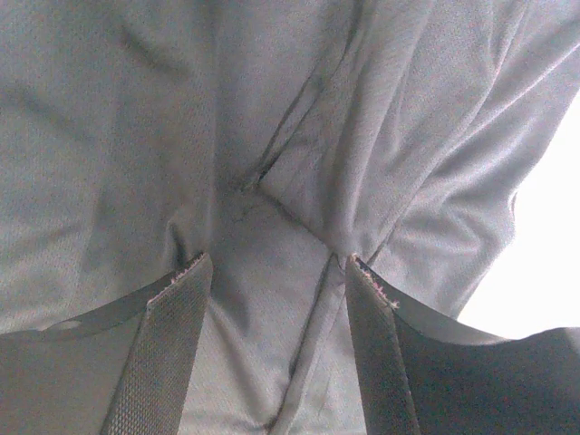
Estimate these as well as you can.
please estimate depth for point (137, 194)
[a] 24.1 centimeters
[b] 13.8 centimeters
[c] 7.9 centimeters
[b] 13.8 centimeters
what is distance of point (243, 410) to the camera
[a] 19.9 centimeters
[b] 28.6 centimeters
[a] 19.9 centimeters
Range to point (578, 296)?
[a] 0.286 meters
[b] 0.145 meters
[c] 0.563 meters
[a] 0.286 meters
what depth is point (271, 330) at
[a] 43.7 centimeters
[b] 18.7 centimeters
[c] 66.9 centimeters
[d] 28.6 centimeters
[b] 18.7 centimeters
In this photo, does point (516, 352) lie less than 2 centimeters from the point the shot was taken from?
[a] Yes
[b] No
[b] No
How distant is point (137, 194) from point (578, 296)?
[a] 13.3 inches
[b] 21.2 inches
[a] 13.3 inches
